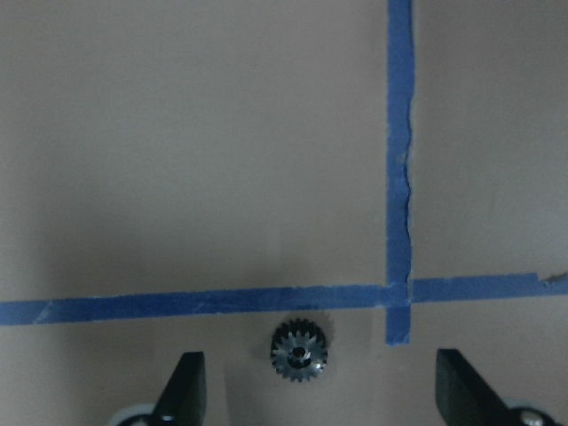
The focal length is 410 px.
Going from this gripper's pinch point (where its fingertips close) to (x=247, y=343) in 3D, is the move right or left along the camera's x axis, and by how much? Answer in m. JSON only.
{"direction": "left", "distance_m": 0.028}

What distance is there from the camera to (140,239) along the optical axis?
156 mm

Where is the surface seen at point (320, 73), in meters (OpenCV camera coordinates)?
(0.012, -0.050, 0.145)

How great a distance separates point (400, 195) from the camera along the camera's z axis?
0.505 feet

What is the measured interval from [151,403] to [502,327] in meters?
0.15

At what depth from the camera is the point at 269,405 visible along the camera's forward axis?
0.17 metres

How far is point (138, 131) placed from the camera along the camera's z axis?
0.15 m

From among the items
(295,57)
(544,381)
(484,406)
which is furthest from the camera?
(544,381)

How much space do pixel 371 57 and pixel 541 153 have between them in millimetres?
72

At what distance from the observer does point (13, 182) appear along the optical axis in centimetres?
15.1

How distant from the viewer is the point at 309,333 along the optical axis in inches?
6.22

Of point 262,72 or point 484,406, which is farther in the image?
point 262,72

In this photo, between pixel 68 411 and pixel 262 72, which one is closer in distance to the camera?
pixel 262 72

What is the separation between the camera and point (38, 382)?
0.17 metres

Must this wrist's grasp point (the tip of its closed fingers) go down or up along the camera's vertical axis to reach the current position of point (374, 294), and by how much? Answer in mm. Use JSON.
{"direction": "up", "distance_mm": 26}

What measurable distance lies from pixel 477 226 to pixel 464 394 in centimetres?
6.2

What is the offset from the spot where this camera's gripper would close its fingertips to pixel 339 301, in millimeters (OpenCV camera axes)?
(8, -23, 1)

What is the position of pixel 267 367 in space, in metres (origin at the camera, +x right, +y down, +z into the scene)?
(-0.008, 0.062, 0.167)

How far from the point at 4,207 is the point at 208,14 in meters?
0.10

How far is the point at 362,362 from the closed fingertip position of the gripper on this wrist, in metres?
0.02

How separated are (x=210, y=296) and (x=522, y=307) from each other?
4.85 inches

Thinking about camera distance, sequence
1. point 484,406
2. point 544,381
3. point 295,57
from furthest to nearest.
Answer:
point 544,381, point 295,57, point 484,406

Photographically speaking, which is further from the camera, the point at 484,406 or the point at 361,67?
the point at 361,67

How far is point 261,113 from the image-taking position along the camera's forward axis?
14.7 centimetres

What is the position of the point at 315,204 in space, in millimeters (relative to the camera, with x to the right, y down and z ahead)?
(11, -4, 154)

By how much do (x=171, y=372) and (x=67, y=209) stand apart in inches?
2.99

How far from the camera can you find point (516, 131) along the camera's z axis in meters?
0.15
